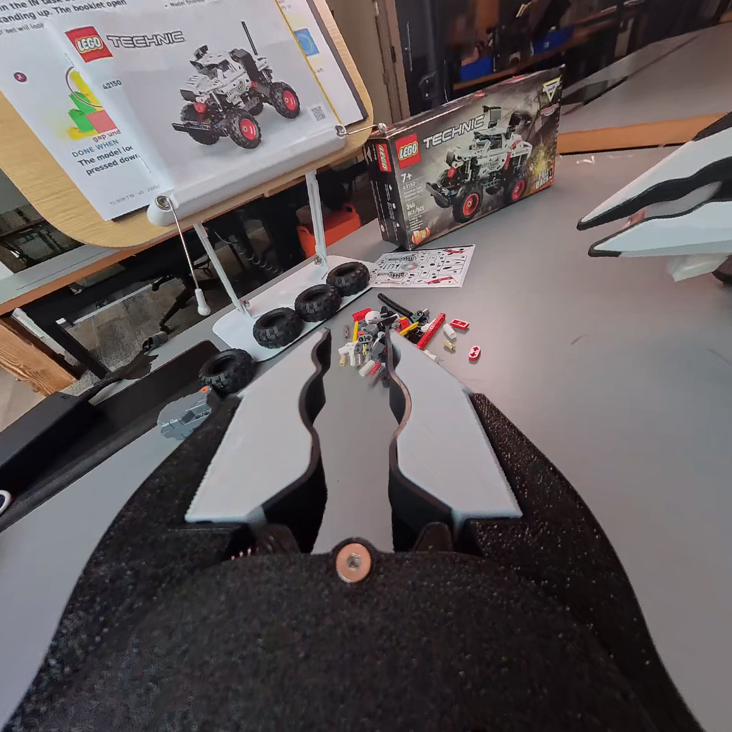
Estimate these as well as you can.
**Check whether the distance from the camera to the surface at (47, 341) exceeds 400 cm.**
nope

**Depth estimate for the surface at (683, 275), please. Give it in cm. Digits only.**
19.1

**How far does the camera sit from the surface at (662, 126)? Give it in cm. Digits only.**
46.6

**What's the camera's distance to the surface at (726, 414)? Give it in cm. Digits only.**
17.6

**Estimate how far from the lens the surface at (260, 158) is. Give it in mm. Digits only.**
282

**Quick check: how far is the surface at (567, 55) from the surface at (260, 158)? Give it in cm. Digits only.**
433.0

